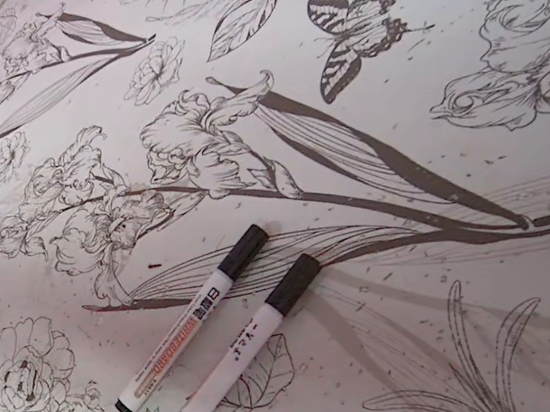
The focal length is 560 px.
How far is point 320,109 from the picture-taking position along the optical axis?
1.355 ft

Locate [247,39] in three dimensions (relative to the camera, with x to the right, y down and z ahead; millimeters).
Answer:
(-26, -118, 476)

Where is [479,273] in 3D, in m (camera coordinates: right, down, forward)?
(0.089, 0.032, 0.324)

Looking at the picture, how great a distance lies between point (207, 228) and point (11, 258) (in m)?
0.197

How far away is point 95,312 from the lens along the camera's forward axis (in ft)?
1.310

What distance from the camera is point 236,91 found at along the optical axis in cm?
45.5

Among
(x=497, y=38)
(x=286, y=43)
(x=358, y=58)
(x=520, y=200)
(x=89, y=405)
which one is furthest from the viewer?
(x=286, y=43)

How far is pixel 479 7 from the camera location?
1.327ft

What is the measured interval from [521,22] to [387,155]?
0.090 meters

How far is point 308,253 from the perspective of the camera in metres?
0.363

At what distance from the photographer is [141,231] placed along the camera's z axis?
421 millimetres

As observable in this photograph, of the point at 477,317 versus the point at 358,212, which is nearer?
the point at 477,317

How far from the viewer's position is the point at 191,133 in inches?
17.79

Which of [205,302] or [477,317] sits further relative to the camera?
[205,302]

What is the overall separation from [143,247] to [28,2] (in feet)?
1.421

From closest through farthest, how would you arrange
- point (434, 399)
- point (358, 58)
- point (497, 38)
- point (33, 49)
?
point (434, 399)
point (497, 38)
point (358, 58)
point (33, 49)

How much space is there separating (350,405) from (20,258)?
30.0 centimetres

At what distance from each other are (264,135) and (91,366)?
0.624ft

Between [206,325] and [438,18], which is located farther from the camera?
[438,18]

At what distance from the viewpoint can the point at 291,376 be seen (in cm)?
32.6

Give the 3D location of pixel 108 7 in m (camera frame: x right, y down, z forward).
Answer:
(-0.169, -0.193, 0.593)

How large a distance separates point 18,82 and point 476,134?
0.458 meters

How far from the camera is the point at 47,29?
629 millimetres
